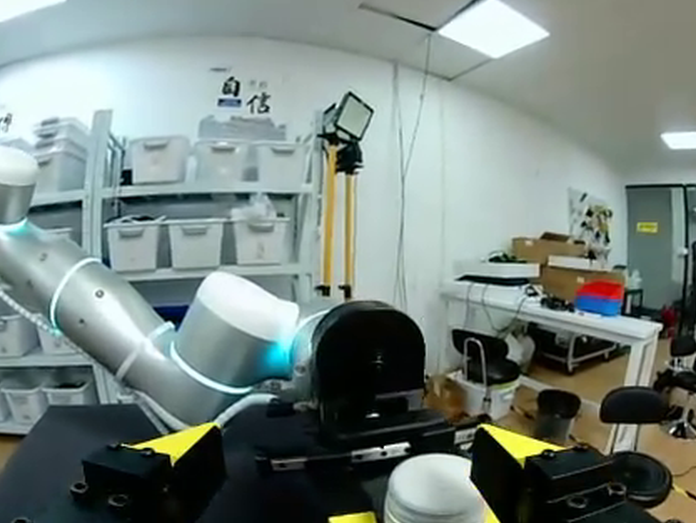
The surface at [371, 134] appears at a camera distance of two hundred forty-five centimetres.
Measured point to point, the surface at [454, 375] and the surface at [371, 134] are one hundred seventy-six centimetres apart.
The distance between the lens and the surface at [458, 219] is two hundred seventy-five centimetres.
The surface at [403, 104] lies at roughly two hundred fifty-five centimetres from the camera.
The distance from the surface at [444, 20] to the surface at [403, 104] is seventy-nine centimetres.
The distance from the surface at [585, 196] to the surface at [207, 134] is four hundred three centimetres.
